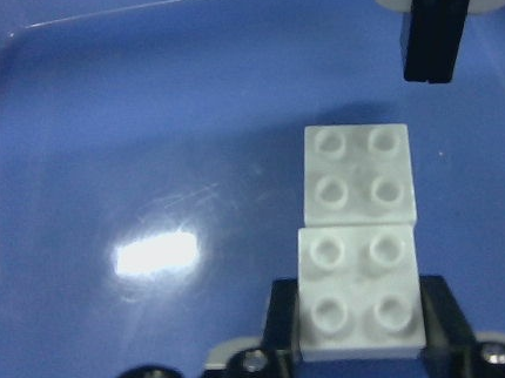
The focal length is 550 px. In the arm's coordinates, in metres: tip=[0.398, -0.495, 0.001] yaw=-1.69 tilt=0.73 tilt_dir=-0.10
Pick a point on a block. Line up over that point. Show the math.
Block: at (357, 164)
Where the gripper would land: (357, 311)
Gap right in the picture ≈ 0.002 m
Gap up in the picture ≈ 0.035 m
Picture right, in the arm's axes = (cos(yaw), sin(yaw)) = (cos(-1.69), sin(-1.69)) = (-0.119, -0.993)
Picture up, in the arm's axes = (-sin(yaw), cos(yaw)) = (0.993, -0.119)
Move = gap right × picture right + gap up × picture up = 0.002 × (-0.119, -0.993) + 0.035 × (0.993, -0.119) = (0.035, -0.006) m
Goal = tip + move = (0.398, -0.495) + (0.035, -0.006) = (0.433, -0.501) m
Distance to move = √(0.035² + (-0.006)²) = 0.036 m
Lined up before moving (within 0.02 m)? 0.036 ≥ 0.02, so no
